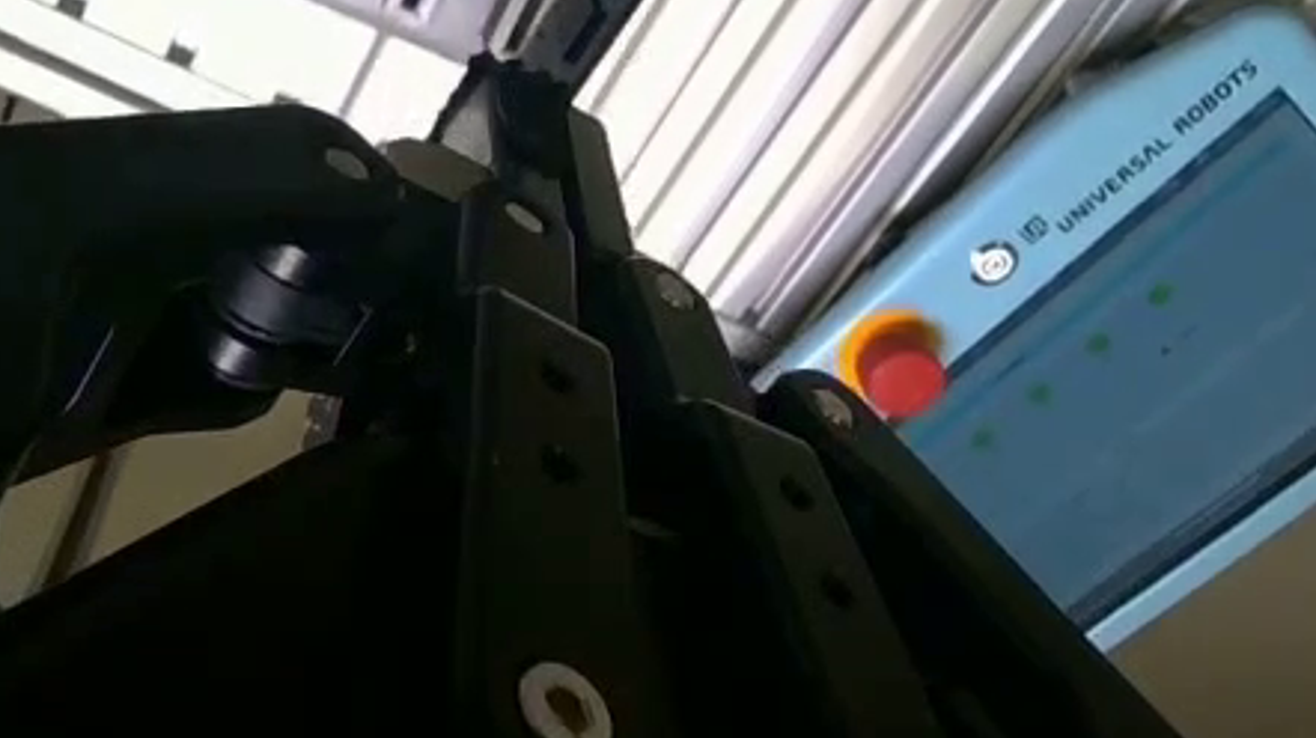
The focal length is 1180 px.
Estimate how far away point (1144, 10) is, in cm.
40.6
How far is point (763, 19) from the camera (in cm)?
40.6
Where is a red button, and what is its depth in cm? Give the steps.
Location: (900, 373)
Opposite edges: (881, 335), (920, 412)
Apparent size = √((920 − 881)² + (412 − 335)²) = 86 px
Actual size ≈ 3.1 cm
Distance from the camera = focal length × actual size ÷ apparent size = 1180 × 3.1 ÷ 86 = 42.5 cm
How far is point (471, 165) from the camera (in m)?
0.134
